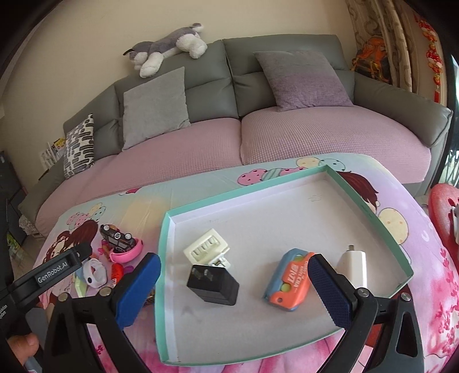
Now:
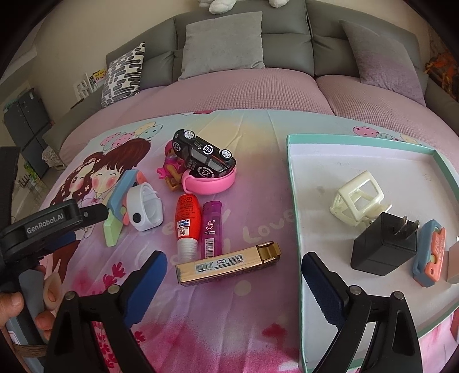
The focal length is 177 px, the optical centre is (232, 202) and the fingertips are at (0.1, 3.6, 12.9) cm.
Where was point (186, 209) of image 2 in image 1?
[114, 272]
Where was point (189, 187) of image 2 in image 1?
[114, 259]
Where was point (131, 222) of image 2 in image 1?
[88, 283]
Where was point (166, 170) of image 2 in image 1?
[103, 249]
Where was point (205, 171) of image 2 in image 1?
[119, 249]
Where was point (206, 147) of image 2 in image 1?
[116, 234]
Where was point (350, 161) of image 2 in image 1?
[222, 215]
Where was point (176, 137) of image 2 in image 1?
[100, 230]
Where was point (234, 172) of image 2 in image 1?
[139, 245]
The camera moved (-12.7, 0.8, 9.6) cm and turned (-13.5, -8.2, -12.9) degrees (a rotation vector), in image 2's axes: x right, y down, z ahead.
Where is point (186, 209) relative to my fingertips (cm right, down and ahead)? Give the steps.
In image 1: (114, 272)
Lens distortion: too large to triangulate
Depth ≈ 17.2 cm
Right of the camera ≈ -4.6 cm
Down from the camera ≈ 0.6 cm
Offset = (right, down, depth) − fingertips = (-4.6, 0.6, 17.2) − (0.1, 3.6, 12.9) = (-4.7, -3.0, 4.3) cm
Between the fingers? no
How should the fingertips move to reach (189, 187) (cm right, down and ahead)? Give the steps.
In image 1: (114, 259)
Lens distortion: too large to triangulate
Depth ≈ 17.7 cm
Right of the camera = (x − centre x) × depth / focal length = (189 − 232) × 17.7 / 177 = -4.3 cm
Down from the camera = (y − centre y) × depth / focal length = (187 − 202) × 17.7 / 177 = -1.5 cm
Offset = (right, down, depth) − fingertips = (-4.3, -1.5, 17.7) − (0.1, 3.6, 12.9) = (-4.4, -5.1, 4.8) cm
Between the fingers? no
